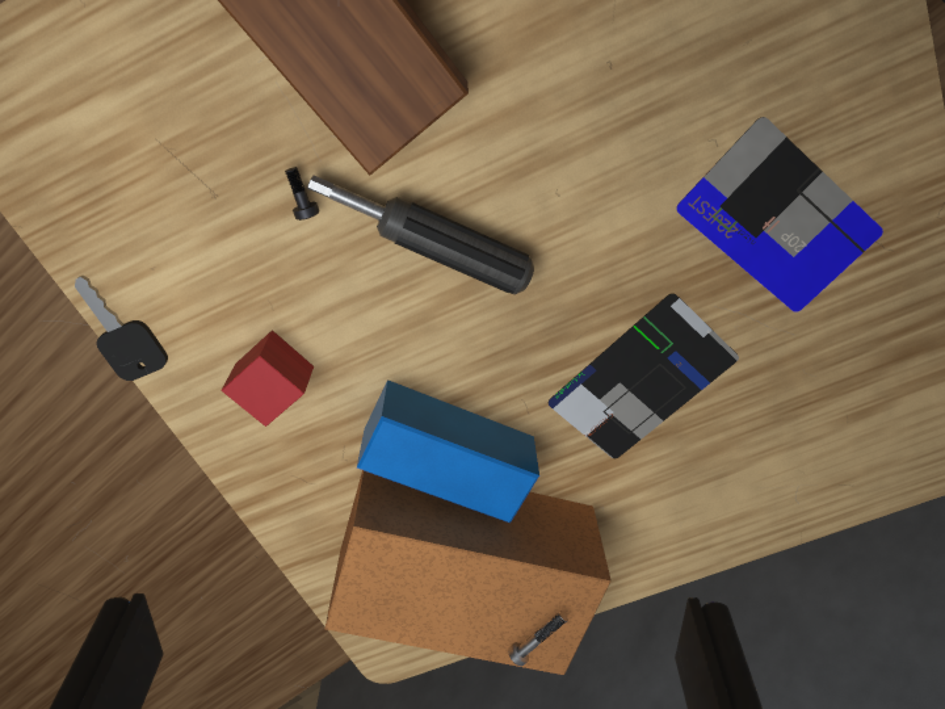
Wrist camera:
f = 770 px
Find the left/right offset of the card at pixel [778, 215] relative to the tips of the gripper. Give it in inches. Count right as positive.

5.9

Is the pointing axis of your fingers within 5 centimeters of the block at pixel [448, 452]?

Nope

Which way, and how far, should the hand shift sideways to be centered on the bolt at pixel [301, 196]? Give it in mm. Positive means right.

-68

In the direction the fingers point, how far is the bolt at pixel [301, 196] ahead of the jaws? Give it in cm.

23.6

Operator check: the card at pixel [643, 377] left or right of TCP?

right

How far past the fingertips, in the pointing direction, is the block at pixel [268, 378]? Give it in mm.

211

